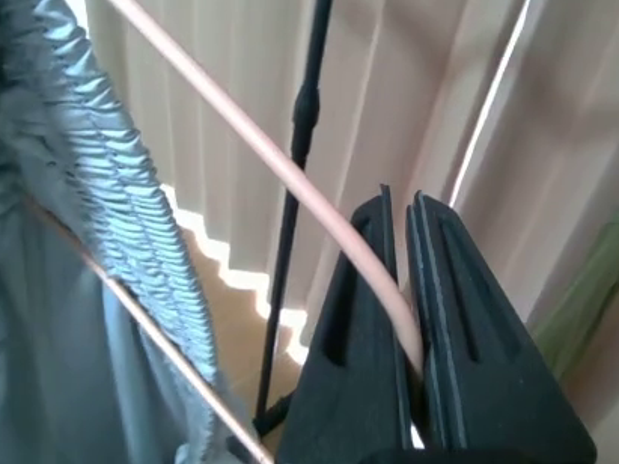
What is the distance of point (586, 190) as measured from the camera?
653 mm

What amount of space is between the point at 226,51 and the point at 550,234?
707 mm

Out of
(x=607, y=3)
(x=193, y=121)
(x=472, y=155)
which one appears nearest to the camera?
(x=607, y=3)

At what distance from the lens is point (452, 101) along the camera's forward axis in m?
0.726

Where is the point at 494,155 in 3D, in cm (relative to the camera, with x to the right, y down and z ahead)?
(28.8, -11.8, 73.2)

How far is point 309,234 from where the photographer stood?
3.683 ft

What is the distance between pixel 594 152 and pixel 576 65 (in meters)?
0.120

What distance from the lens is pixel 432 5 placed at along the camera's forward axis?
2.216ft

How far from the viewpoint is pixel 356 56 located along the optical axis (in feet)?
2.675

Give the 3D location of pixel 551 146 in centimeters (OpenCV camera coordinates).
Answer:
(34.7, -12.2, 66.3)

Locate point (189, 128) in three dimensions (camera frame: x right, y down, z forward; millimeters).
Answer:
(-289, -252, 1232)

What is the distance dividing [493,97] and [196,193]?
0.895 m

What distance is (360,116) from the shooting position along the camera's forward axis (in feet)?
2.846

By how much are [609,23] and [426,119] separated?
28.9 centimetres

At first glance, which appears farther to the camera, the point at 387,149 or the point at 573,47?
the point at 387,149

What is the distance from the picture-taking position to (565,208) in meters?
0.686

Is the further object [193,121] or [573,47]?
[193,121]

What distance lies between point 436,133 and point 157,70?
73.2 cm

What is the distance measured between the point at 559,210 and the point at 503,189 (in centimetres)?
9.1

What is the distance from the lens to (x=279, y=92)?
3.227 feet

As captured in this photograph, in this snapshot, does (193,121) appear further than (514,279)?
Yes

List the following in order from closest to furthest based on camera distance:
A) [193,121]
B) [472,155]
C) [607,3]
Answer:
1. [607,3]
2. [472,155]
3. [193,121]

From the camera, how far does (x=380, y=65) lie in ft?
2.588
